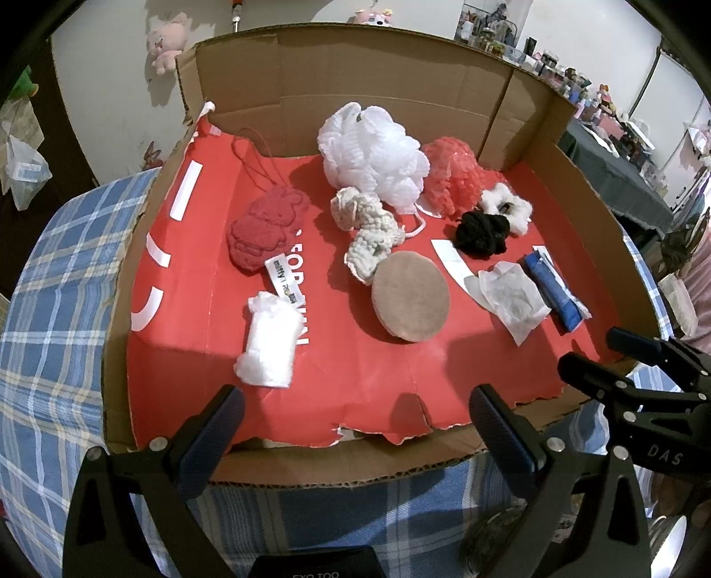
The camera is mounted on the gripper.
From the lens, point (457,306) is about 0.178m away.
Looking at point (377,428) and point (359,255), the one further back is point (359,255).
Out of point (269,432) and point (471,403), closest to the camera is point (471,403).
The distance from the camera to point (458,460) is 0.100m.
The distance from point (151,264) to point (359,255) is 0.122m.
The camera's distance to point (151,264) comes out to 0.119m.
